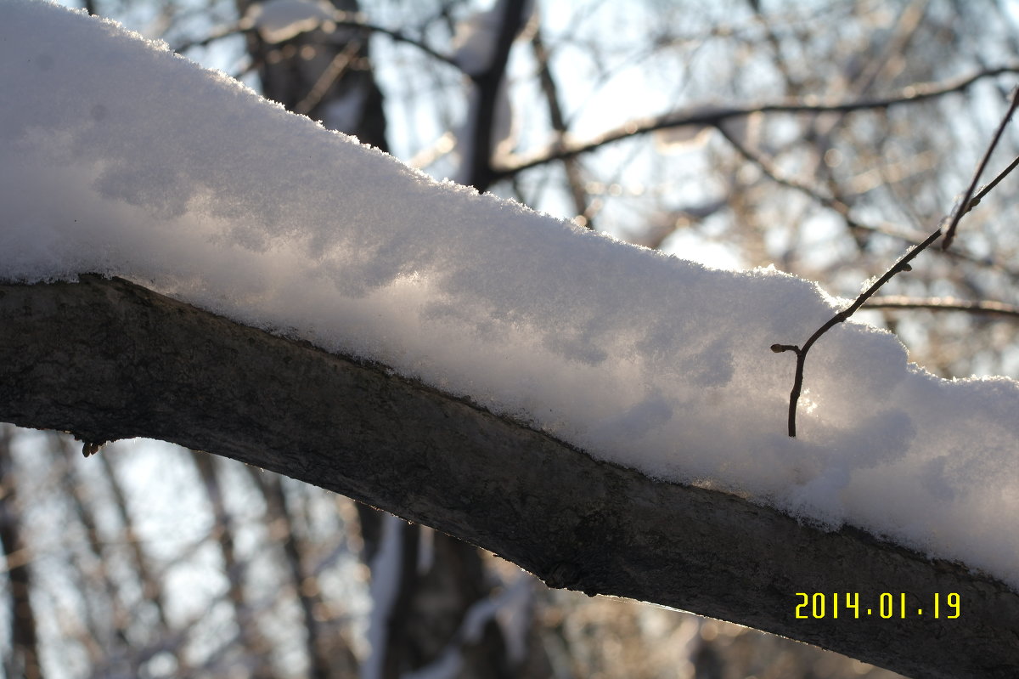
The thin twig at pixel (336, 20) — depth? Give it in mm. Looking through the camera, the thin twig at pixel (336, 20) is about 992 millimetres away.
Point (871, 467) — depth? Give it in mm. Looking through the camera, point (871, 467) is about 497 millimetres away.
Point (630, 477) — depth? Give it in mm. Looking through the camera, point (630, 477) is about 480 millimetres away.
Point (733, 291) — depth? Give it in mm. Looking through the camera, point (733, 291) is about 506 millimetres away.
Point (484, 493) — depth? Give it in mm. Looking through the camera, point (484, 493) is about 473 millimetres away.
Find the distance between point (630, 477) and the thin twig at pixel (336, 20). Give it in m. The segment joining point (630, 477) and the thin twig at pixel (336, 20) has a length of 0.657 metres.
